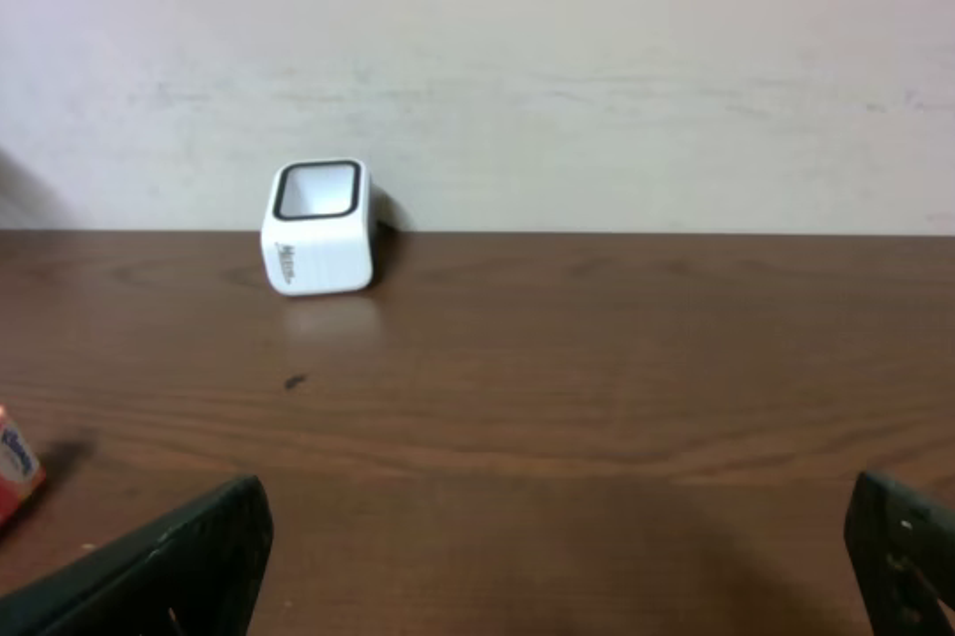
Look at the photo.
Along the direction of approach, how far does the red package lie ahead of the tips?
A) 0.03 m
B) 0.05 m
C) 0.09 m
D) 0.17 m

D) 0.17 m

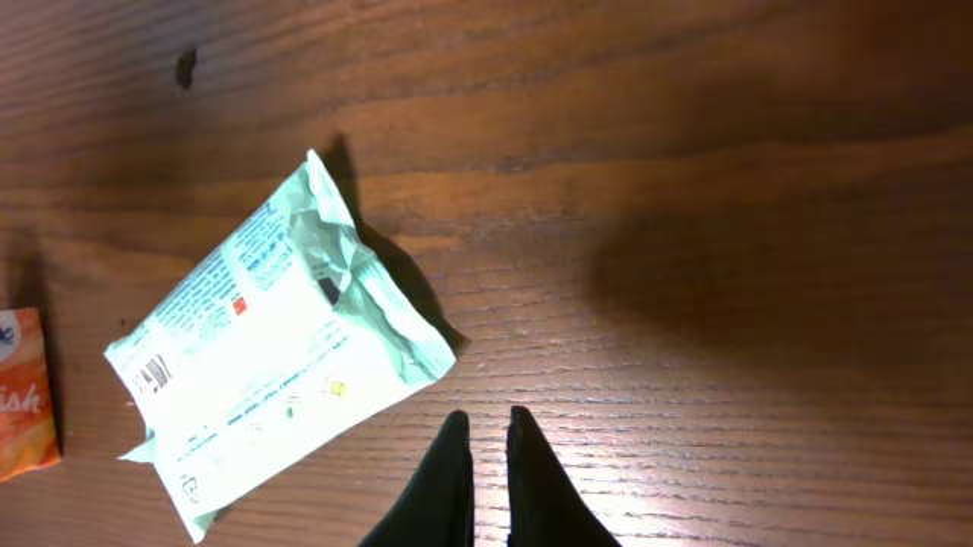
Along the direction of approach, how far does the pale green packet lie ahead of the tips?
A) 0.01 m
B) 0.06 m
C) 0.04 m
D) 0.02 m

B) 0.06 m

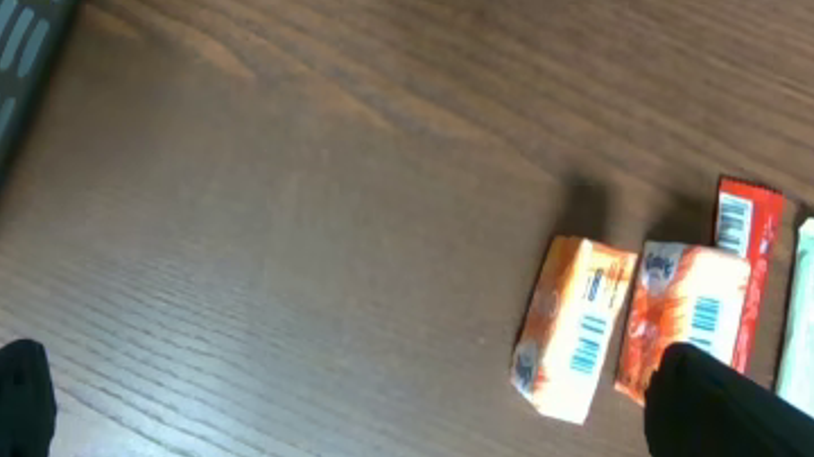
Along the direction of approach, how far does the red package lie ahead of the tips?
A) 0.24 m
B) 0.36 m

A) 0.24 m

